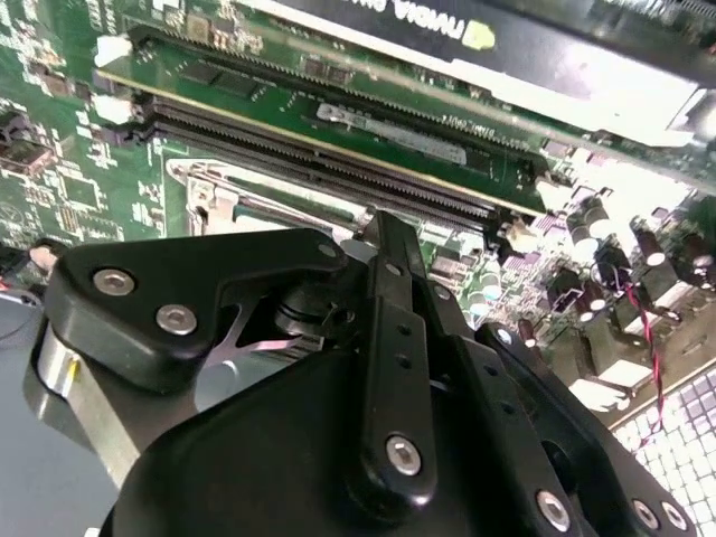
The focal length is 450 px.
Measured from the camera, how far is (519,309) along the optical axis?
0.204 metres

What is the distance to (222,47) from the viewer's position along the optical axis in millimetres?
143

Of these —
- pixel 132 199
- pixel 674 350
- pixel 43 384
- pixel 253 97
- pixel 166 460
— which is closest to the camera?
pixel 166 460

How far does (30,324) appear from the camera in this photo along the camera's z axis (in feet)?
0.796

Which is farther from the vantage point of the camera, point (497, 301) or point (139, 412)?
point (497, 301)

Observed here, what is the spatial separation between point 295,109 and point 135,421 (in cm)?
9.9

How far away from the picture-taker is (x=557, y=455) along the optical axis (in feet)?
0.310

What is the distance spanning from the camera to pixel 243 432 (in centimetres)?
6.2

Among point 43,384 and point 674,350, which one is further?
point 674,350

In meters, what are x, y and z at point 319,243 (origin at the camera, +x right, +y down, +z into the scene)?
(-0.009, -0.006, 0.113)

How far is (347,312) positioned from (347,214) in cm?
7.9

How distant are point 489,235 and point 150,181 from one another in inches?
5.50

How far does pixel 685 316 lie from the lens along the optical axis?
17.2 cm

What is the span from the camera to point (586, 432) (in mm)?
92

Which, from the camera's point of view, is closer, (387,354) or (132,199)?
(387,354)

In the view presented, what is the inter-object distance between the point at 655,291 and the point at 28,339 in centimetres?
30.1

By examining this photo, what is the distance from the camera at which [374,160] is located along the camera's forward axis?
0.412 feet

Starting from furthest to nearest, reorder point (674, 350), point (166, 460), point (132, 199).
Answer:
point (132, 199) → point (674, 350) → point (166, 460)

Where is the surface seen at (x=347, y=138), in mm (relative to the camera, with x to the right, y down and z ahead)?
(-3, -37, 129)

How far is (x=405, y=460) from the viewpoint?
62mm

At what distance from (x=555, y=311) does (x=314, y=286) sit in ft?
0.406

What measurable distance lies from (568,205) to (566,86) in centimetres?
10.4

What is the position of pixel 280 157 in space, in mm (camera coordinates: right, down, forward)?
(-28, -41, 165)
